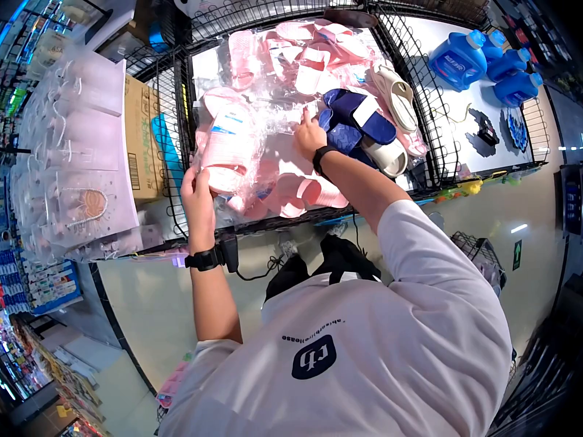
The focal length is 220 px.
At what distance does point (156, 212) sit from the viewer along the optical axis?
0.775 metres

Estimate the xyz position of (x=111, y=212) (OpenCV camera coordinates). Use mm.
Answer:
(-453, -15, 431)

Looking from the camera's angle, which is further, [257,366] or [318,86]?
[318,86]

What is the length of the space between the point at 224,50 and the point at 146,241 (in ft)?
2.570

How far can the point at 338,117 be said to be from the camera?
592mm

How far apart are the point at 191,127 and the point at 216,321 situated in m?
0.686

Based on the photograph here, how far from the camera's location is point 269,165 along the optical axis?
2.329 ft

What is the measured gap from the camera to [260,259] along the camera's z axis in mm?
1517

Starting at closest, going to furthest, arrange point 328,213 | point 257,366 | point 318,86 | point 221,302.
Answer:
1. point 257,366
2. point 221,302
3. point 318,86
4. point 328,213

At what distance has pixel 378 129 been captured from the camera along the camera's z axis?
553 millimetres

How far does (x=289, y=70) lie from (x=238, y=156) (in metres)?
0.400

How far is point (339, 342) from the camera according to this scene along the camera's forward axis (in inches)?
9.17

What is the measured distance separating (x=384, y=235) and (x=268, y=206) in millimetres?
439

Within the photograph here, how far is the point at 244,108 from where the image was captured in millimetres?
465

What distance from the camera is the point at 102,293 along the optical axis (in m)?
1.793

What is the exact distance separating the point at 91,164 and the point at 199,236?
375 millimetres

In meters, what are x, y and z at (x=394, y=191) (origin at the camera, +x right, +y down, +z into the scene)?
(0.167, -0.043, 0.330)

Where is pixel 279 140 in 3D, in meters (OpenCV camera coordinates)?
(-0.035, -0.260, 0.712)

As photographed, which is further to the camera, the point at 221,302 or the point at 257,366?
the point at 221,302

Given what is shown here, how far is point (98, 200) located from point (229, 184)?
342 millimetres

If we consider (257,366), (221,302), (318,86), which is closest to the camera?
(257,366)

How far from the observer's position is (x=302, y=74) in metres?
0.592
